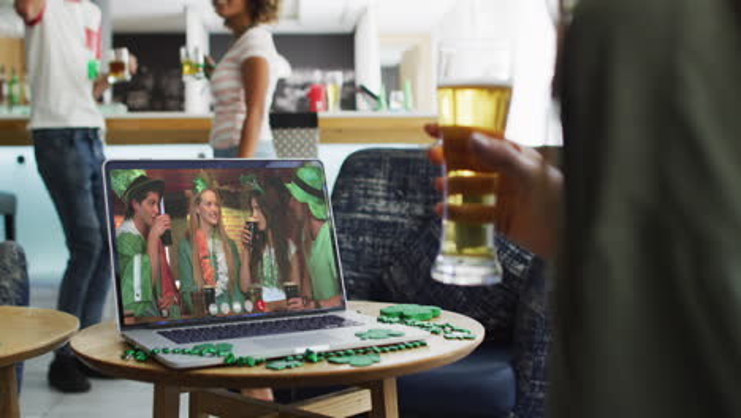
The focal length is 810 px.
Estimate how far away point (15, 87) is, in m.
5.828
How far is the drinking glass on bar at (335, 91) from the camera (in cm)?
612.1
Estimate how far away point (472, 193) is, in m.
0.795
